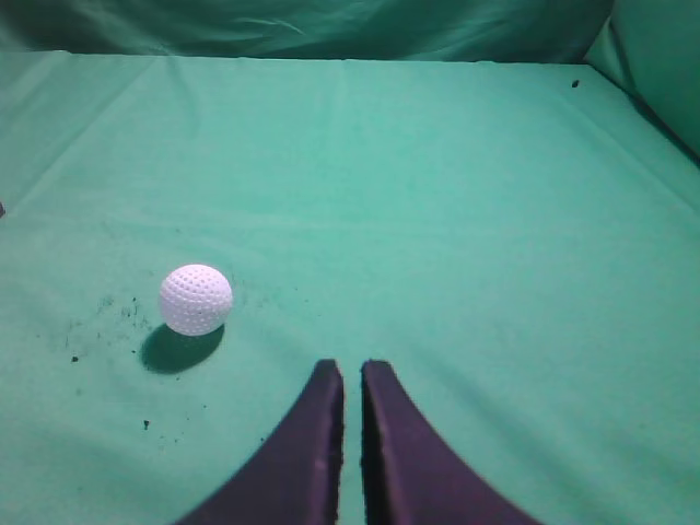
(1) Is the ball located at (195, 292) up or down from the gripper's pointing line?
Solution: down
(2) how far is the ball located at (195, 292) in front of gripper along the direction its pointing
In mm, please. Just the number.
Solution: 156
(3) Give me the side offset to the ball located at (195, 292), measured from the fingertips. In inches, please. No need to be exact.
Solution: left 3
